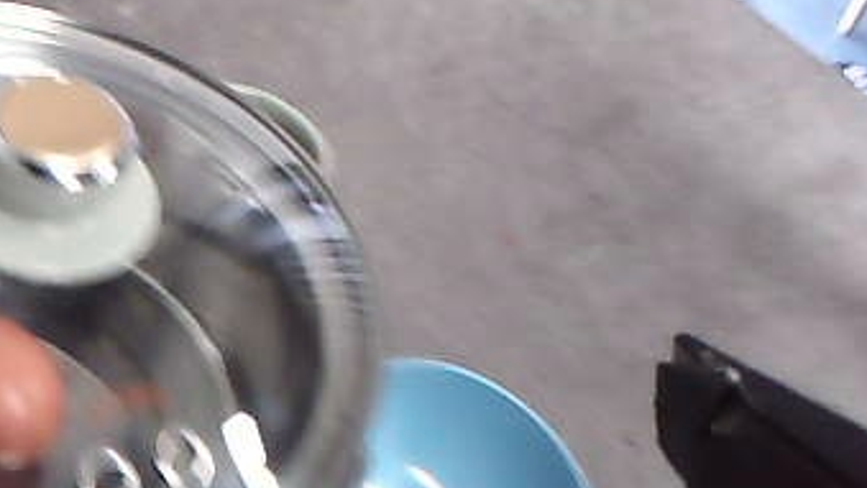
> What is the Euclidean distance from the gripper fingertips to the egg seen at [1, 384] in cm?
29.5 centimeters
